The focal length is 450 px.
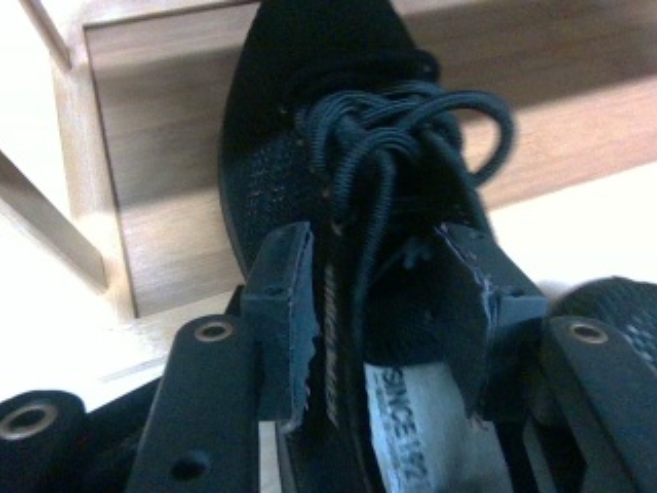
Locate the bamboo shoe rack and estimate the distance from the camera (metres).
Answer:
(619, 93), 0.280 metres

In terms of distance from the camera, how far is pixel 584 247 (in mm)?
231

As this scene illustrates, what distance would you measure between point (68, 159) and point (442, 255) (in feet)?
0.69

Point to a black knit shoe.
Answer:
(317,124)

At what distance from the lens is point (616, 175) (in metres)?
0.25

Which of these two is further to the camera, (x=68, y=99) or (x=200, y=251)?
(x=68, y=99)

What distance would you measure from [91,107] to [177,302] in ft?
0.41

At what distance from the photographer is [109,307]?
0.19m

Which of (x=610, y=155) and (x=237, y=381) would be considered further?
(x=610, y=155)

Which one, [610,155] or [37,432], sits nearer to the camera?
[37,432]

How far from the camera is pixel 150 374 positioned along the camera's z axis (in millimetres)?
191

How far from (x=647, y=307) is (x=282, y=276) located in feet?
0.50

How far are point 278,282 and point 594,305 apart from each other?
141mm

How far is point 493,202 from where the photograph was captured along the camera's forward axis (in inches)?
9.31

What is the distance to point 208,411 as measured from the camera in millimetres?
57

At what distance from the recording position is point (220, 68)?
263mm

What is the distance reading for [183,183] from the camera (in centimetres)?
22.7

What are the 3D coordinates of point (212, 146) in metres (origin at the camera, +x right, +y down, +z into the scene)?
(-0.062, -0.053, 0.238)

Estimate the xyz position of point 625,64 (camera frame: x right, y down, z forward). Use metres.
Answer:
(0.196, -0.120, 0.291)
